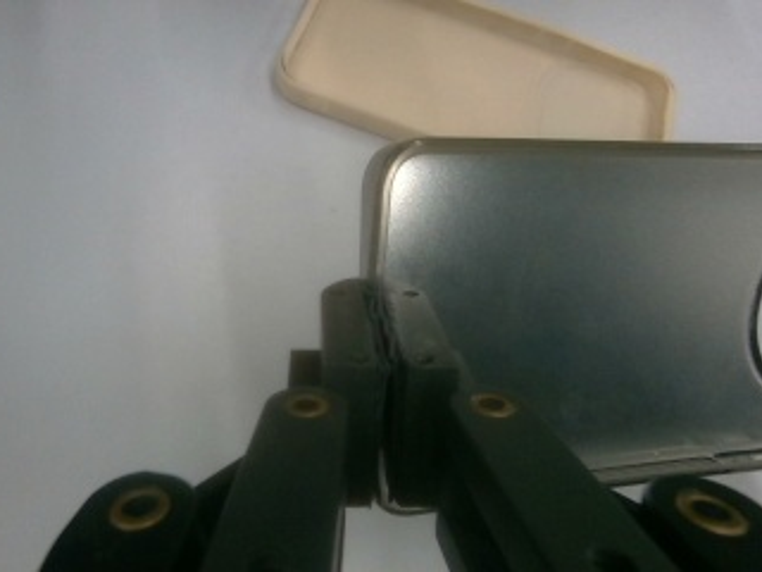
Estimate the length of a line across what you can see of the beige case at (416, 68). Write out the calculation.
Physical size ≈ 17.4 cm
Edge pixels: (279, 67), (660, 71)
Apparent size = sqrt((660 - 279)^2 + (71 - 67)^2) = 381 px
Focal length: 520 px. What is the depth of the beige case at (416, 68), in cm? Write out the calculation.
Depth = focal length * physical size / apparent size = 520 * 17.4 / 381 = 23.7 cm
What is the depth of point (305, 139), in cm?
21.1
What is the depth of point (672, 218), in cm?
9.6
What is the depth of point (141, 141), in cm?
20.2
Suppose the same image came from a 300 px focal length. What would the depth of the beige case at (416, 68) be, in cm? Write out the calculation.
Depth = focal length * physical size / apparent size = 300 * 17.4 / 381 = 13.7 cm
